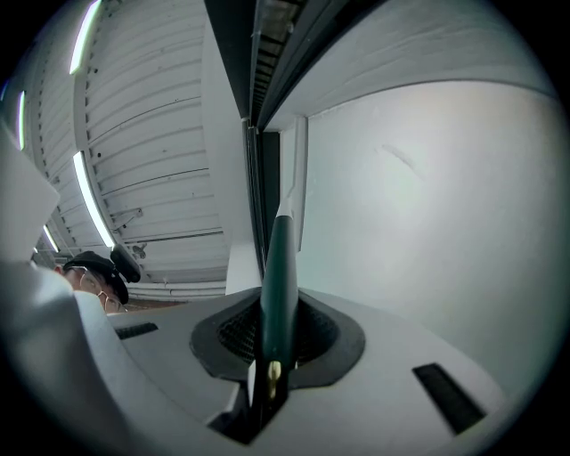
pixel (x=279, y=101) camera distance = 0.124 m
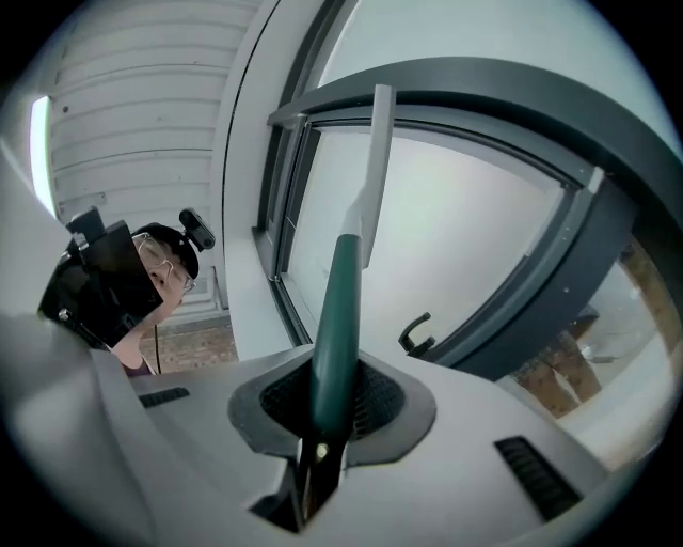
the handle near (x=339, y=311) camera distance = 0.101 m
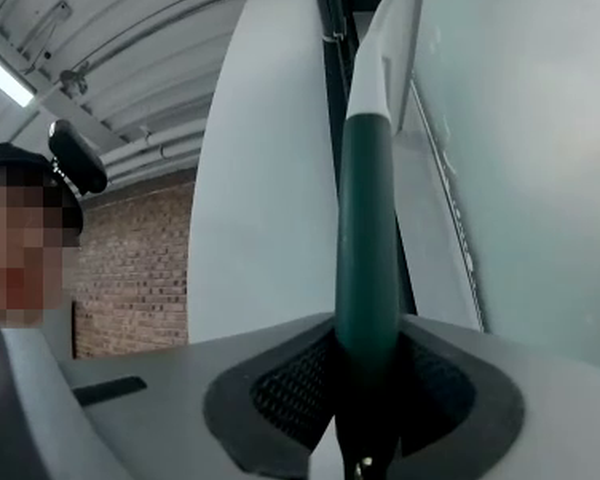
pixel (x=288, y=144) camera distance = 0.353 m
